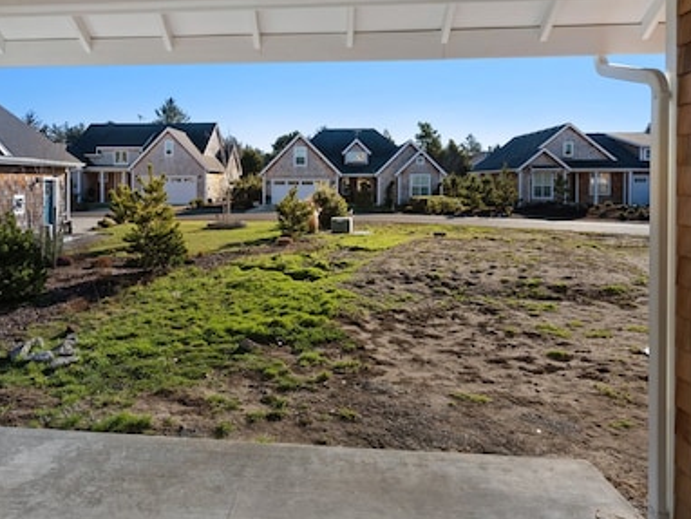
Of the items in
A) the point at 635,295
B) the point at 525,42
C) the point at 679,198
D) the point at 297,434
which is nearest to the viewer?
the point at 679,198

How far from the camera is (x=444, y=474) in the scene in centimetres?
305

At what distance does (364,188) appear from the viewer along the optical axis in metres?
5.55

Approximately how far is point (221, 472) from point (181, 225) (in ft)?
9.10

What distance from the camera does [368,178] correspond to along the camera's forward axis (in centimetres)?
548

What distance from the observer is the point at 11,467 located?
9.24 feet

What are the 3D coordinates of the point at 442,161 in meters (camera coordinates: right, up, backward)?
(0.96, 1.02, -5.42)

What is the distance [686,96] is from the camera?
2.24 meters

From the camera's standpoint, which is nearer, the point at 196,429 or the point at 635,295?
the point at 196,429

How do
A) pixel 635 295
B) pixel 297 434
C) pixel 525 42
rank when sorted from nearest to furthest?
pixel 525 42
pixel 297 434
pixel 635 295

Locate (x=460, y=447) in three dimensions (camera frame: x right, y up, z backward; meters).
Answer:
(0.77, -1.29, -3.95)

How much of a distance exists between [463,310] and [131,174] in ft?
11.3

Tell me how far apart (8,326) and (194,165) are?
2324 mm

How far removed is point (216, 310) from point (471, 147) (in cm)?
298

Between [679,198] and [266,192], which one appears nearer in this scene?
[679,198]

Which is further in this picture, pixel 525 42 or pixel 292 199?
pixel 292 199

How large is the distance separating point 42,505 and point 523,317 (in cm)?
387

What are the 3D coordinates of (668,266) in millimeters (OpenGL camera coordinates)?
(1328, -11, -2380)

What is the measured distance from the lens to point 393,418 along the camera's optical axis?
13.6ft

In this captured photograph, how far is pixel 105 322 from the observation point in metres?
4.68

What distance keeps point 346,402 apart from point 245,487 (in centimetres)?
157

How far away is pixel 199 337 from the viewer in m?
4.69

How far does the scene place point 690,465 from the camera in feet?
7.69
